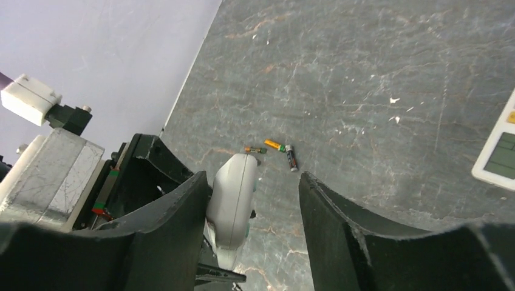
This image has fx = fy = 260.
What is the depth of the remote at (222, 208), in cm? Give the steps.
True size: about 2.2 cm
Edges: (207, 206), (250, 214)
Apparent size = sqrt((250 - 207)^2 + (214 - 206)^2) = 44 px
Distance = focal length * true size / apparent size = 260 * 2.2 / 44 = 13.0 cm
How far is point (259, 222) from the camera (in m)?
0.417
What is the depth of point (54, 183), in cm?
11.2
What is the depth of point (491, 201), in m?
0.240
